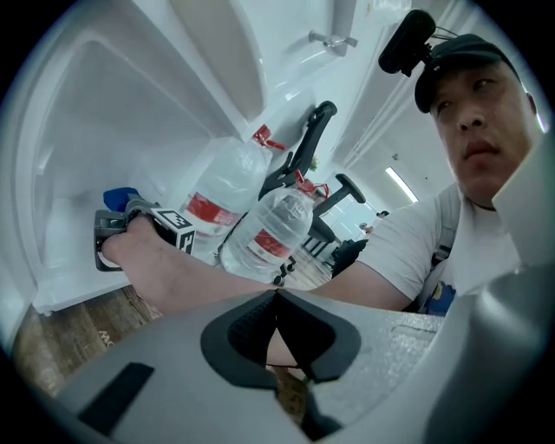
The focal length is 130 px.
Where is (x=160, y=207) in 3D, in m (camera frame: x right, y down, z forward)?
(-0.206, -0.025, 0.187)

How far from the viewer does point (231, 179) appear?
31.9cm

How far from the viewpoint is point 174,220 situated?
186 mm

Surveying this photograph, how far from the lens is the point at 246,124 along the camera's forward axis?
18.4 centimetres

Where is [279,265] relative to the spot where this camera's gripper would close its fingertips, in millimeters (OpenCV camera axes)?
(4, 143, 452)

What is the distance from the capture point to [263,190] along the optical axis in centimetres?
77.6

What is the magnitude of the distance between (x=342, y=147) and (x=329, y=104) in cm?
280.5

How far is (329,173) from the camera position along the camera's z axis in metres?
3.591

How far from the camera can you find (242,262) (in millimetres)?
487

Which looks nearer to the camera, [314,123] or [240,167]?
[240,167]

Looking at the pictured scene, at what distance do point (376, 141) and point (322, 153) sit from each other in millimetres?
1444

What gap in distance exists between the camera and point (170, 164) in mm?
175

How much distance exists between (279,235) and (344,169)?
4.000 metres

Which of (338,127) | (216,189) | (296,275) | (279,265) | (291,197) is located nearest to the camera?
(216,189)

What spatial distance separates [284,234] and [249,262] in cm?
17.2

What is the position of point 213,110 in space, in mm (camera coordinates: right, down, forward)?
(-85, -151, 135)

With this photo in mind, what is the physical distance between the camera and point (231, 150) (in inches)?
10.98

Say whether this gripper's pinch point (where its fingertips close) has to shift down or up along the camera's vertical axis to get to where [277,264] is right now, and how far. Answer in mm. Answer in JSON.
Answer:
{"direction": "down", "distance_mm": 132}

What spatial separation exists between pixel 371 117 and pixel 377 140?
63.4 centimetres

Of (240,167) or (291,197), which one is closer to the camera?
(240,167)

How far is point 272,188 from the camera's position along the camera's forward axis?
74.0 cm

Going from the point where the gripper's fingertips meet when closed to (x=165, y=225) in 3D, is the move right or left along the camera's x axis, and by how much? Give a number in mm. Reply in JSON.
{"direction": "left", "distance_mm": 179}

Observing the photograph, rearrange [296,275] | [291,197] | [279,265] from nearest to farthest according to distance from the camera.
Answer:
[291,197]
[279,265]
[296,275]

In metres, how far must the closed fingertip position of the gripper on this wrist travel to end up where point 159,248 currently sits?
0.152

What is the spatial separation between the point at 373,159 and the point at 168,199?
12.320ft

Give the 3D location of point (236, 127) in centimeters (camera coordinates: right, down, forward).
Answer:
(-6.2, -14.6, 17.1)

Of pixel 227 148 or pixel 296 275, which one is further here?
pixel 296 275
